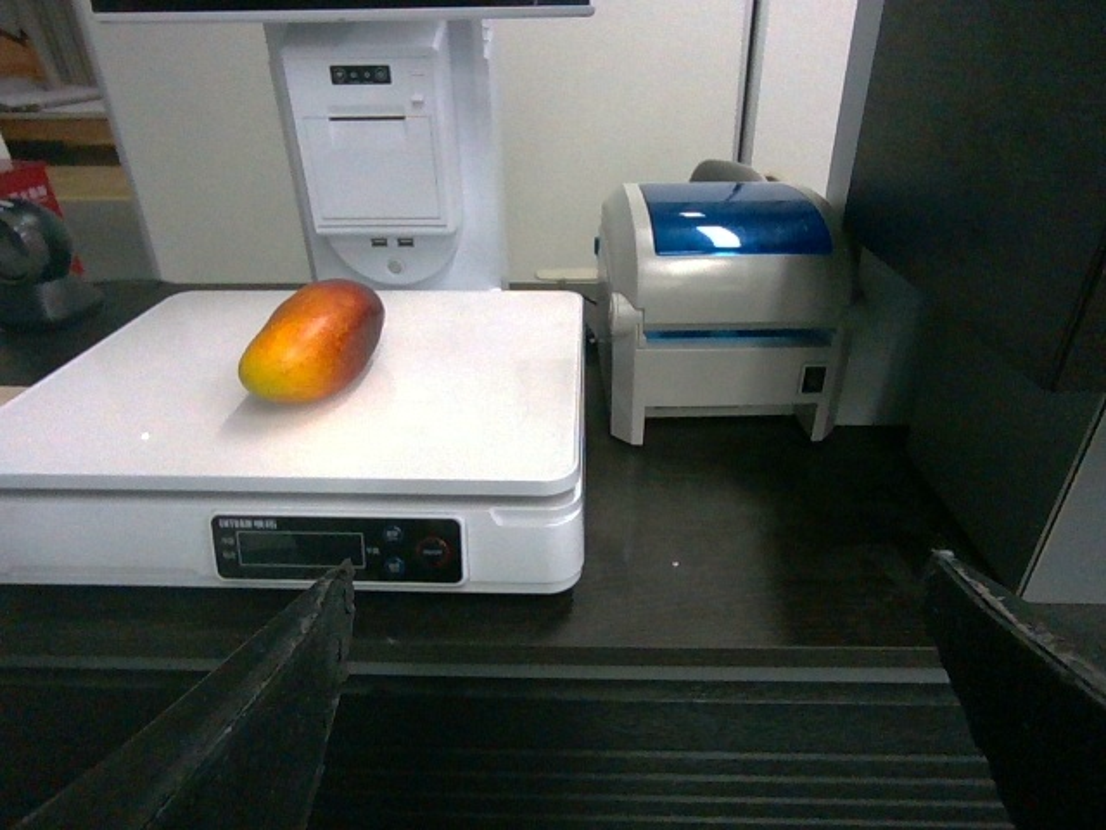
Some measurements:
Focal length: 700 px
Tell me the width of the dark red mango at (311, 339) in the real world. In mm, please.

60 mm.

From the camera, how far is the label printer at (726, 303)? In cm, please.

48.4 cm.

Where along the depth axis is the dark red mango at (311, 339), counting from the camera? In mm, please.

393 mm.

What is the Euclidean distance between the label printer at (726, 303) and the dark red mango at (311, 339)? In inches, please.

10.7 in.

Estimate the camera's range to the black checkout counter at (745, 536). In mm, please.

450 mm.

